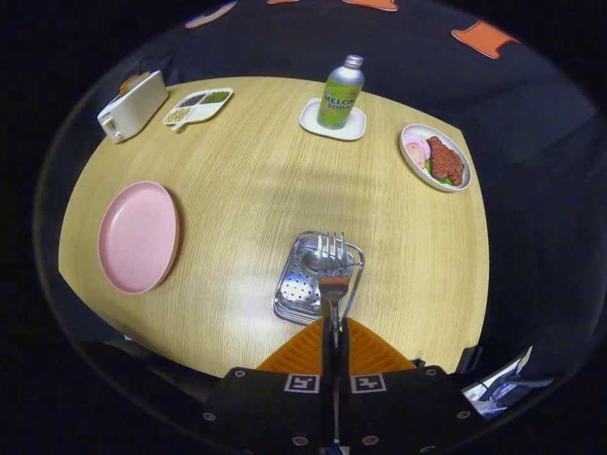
the green soda bottle at pixel (341,93) camera depth: 26.5 cm.
viewer distance to pixel (207,109): 36.3 cm.
more distant of the metal cutlery holder at pixel (297,297) / the divided snack dish at pixel (197,105): The divided snack dish.
further back: the white coaster at pixel (313,121) or pixel (279,369): The white coaster at pixel (313,121).
measured depth of the round wooden table at pixel (243,171): 33.5 cm.
pixel (207,133) distance to camera: 35.8 cm.
